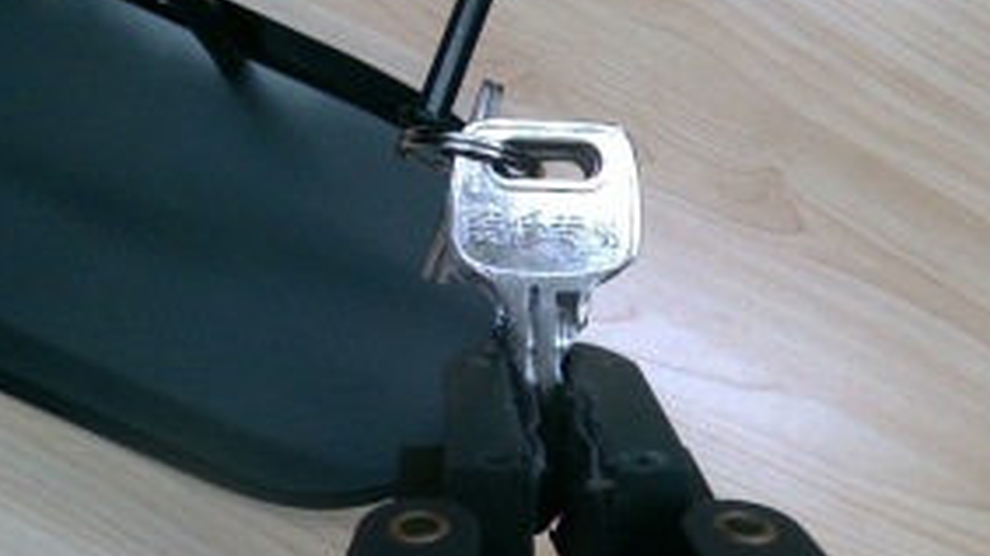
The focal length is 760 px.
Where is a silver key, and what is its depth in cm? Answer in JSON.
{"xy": [543, 232], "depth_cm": 11.3}
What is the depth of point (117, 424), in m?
0.28
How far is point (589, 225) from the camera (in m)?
0.11
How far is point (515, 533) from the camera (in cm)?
8.1
